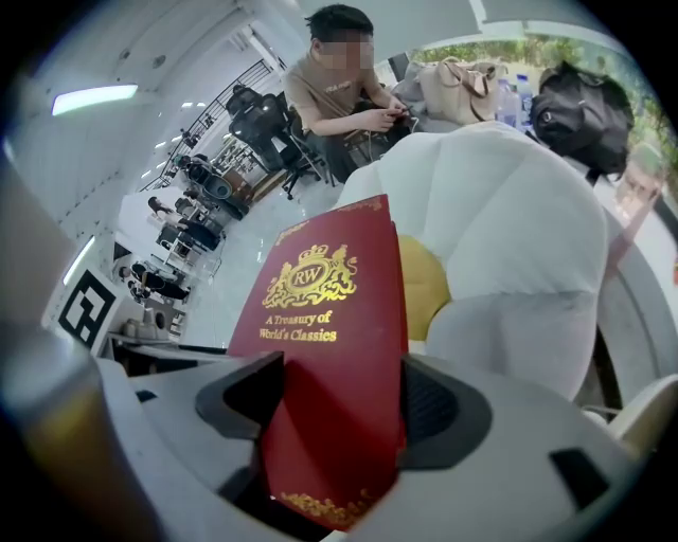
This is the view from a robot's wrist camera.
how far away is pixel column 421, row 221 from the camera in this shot 449 millimetres
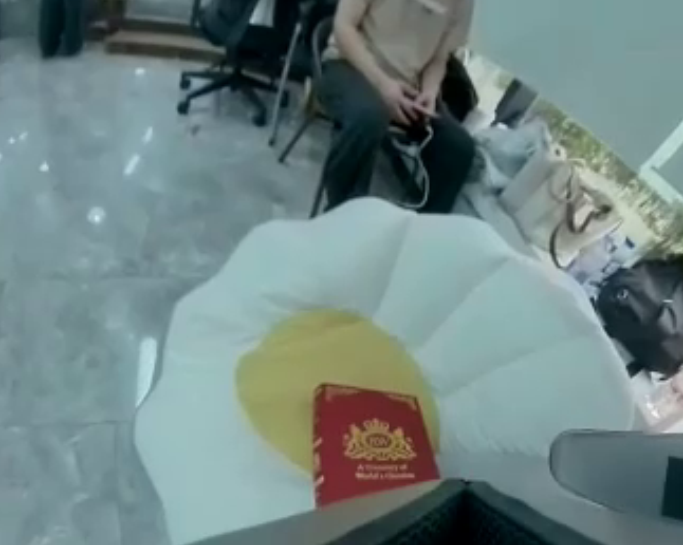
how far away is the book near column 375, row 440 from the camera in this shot 408 millimetres
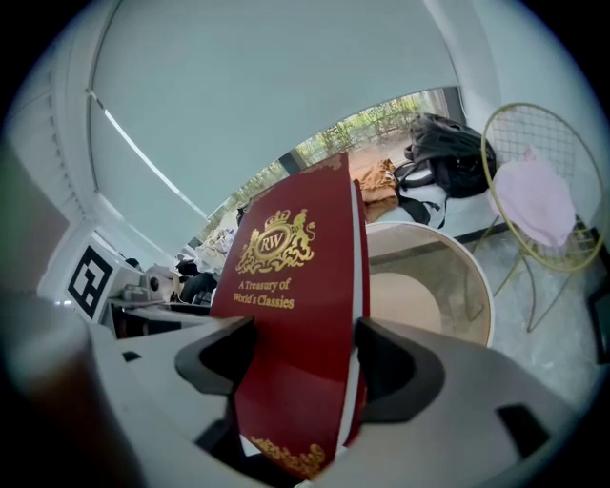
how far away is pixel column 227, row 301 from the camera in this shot 136 millimetres
